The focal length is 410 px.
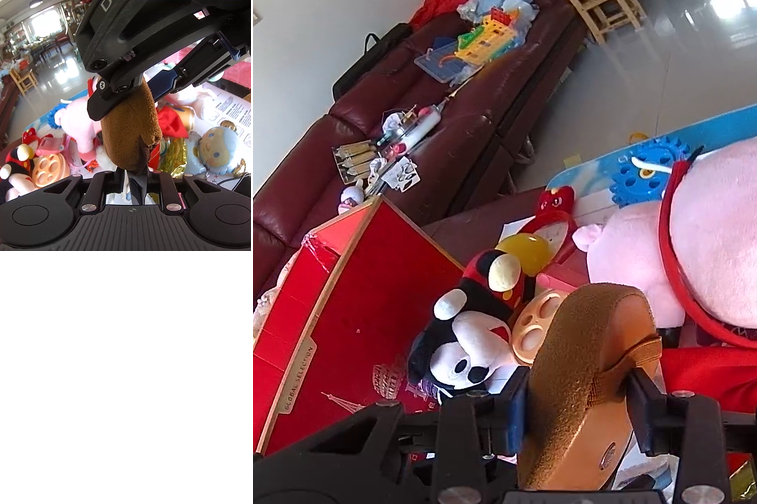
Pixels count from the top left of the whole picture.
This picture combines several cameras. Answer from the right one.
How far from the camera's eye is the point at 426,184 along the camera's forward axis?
4.672ft

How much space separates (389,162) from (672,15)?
2.004 meters

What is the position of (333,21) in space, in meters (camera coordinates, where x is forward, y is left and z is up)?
(2.140, 1.125, 1.416)

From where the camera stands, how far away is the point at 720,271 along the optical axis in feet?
0.648

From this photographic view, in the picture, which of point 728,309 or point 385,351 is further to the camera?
point 385,351

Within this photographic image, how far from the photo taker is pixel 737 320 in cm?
20.2

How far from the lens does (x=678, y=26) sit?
2.054 metres

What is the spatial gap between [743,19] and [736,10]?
0.665 feet

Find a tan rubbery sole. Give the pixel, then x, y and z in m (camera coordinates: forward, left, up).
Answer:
(588, 362), at (0.113, -0.023, -0.031)

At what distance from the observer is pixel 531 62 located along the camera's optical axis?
1.971 metres

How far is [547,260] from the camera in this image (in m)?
0.533

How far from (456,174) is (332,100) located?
1.153 metres

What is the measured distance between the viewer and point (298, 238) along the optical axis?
1.660m

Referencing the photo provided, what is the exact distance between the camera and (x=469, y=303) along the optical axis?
43.9cm

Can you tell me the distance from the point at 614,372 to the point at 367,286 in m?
0.421

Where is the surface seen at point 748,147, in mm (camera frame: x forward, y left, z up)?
(206, -139, 64)

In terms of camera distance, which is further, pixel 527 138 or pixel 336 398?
pixel 527 138

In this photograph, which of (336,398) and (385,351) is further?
(385,351)
